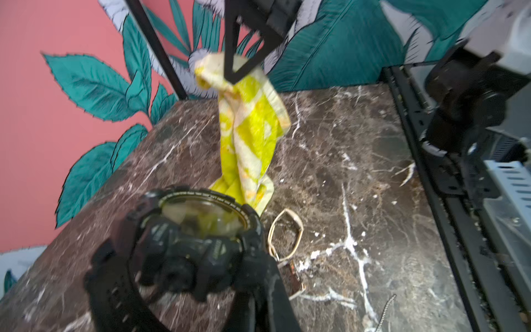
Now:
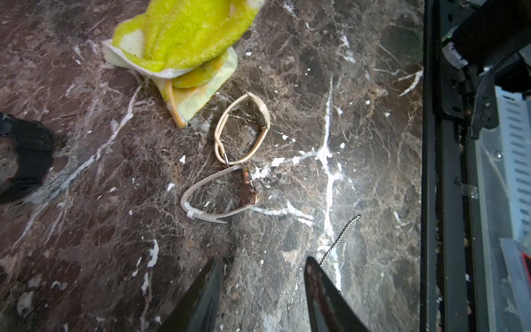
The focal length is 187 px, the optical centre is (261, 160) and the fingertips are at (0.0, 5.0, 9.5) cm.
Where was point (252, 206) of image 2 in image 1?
[301, 293]
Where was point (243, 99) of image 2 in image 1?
[282, 214]
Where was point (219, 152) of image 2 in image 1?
[272, 252]
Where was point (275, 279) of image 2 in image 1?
out of view
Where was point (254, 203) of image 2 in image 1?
[301, 289]
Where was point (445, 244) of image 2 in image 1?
[498, 320]
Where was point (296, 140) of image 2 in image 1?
[325, 235]
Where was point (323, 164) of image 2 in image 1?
[352, 252]
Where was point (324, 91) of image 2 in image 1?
[339, 195]
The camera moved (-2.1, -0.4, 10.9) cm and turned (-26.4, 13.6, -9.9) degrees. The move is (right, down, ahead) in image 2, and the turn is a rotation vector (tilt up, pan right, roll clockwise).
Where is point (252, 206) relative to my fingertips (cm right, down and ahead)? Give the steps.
Same point in image 1: (301, 293)
Lens distortion: small, but non-square pixels can throw off triangulation
Depth ≈ 16.8 cm
Right of the camera ≈ -0.8 cm
Down from the camera ≈ 3.8 cm
Offset = (right, down, depth) - fingertips = (-0.8, 3.8, 16.8) - (0.0, 5.0, 9.5) = (-0.8, -1.2, 7.3) cm
If I closed now, would that point be between the fingertips? no
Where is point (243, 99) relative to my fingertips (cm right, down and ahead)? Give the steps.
Same point in image 1: (282, 214)
Lens distortion: small, but non-square pixels can throw off triangulation
Depth ≈ 18.6 cm
Right of the camera ≈ -1.8 cm
Down from the camera ≈ -5.7 cm
Offset = (right, down, depth) - fingertips = (-1.8, -5.7, 18.6) - (0.0, 5.0, 9.5) = (-1.8, -10.7, 9.1) cm
If I closed now, would that point be between the fingertips? no
